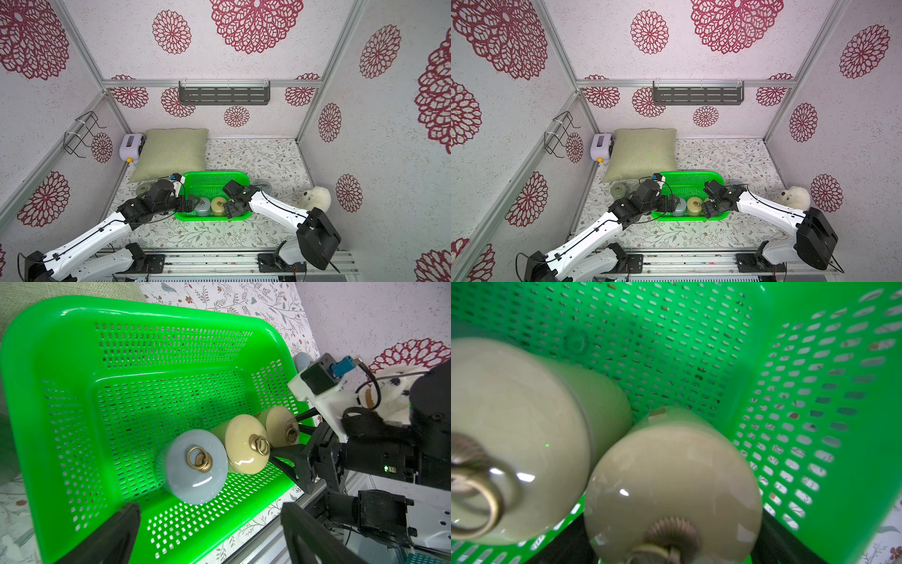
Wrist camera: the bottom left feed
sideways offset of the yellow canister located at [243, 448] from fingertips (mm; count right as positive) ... 36
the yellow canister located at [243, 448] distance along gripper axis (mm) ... 108
